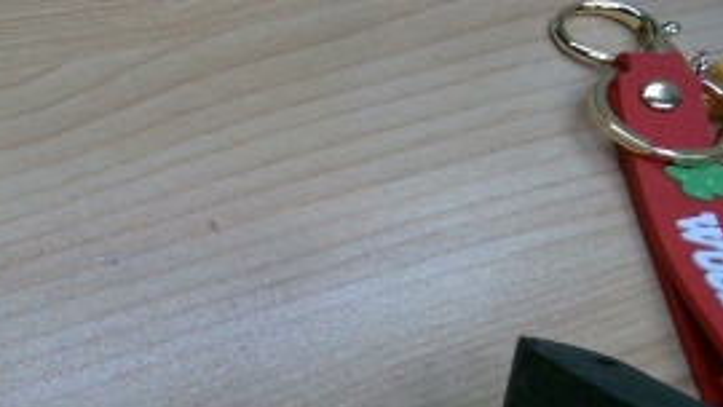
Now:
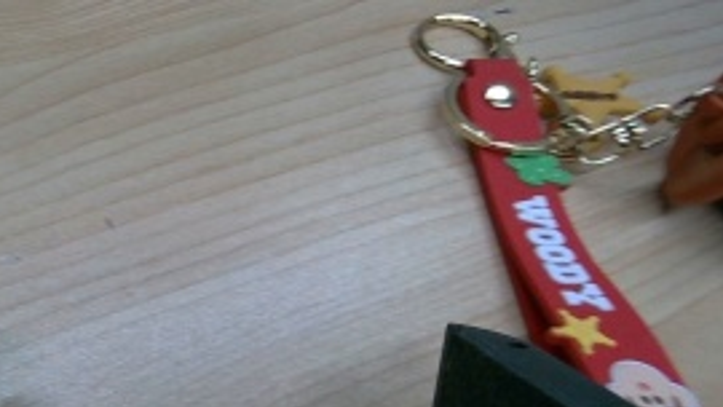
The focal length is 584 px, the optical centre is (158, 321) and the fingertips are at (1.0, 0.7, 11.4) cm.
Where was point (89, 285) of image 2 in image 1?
[192, 292]
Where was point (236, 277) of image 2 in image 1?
[352, 291]
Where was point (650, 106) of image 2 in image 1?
out of view
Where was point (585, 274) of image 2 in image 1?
out of view
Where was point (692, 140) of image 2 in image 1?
out of view
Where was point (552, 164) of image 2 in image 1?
out of view
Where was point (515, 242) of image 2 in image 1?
[677, 265]
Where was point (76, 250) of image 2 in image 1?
[178, 254]
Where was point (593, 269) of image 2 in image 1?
out of view
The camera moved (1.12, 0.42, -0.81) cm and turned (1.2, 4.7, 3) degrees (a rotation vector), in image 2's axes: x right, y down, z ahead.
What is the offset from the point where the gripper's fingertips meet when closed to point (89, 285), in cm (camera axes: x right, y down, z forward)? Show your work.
In image 1: (192, 292)
Lens distortion: small
With the camera's turn undone = (192, 292) rotated by (-1.2, -4.7, -3) degrees = (143, 304)
Parallax in x = 143 - 89 = 54 px
Pixels from centre = 143 - 158 = -15 px
Depth = (focal length × move right - pixels from centre × move ahead) / parallax = (584 × 1.12 - (-15) × (-0.81)) / 54 = (654.08 - 12.15) / 54 = 641.93 / 54 = 11.9 cm
Right of the camera = (x - centre x) × depth / focal length = (89 - 158) × 11.9 / 584 = -1.4 cm
Down from the camera = (y - centre y) × depth / focal length = (285 - 321) × 11.9 / 584 = -0.7 cm
From the fingertips = (right, down, depth) - fingertips = (-1.4, -0.7, 11.9) - (1.0, 0.7, 11.4) = (-2.4, -1.4, 0.5) cm
If I closed now, would that point be between the fingertips? maybe
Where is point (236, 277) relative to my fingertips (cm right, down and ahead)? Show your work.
In image 1: (352, 291)
Lens distortion: small
With the camera's turn undone = (352, 291) rotated by (-1.2, -4.7, -3) degrees = (299, 295)
Parallax in x = 299 - 236 = 63 px
Pixels from centre = 299 - 158 = 141 px
Depth = (focal length × move right - pixels from centre × move ahead) / parallax = (584 × 1.12 - 141 × (-0.81)) / 63 = (654.08 - (-114.21)) / 63 = 768.29 / 63 = 12.2 cm
Right of the camera = (x - centre x) × depth / focal length = (236 - 158) × 12.2 / 584 = 1.6 cm
Down from the camera = (y - centre y) × depth / focal length = (277 - 321) × 12.2 / 584 = -0.9 cm
From the fingertips = (right, down, depth) - fingertips = (1.6, -0.9, 12.2) - (1.0, 0.7, 11.4) = (0.6, -1.6, 0.8) cm
If I closed now, would that point be between the fingertips? maybe
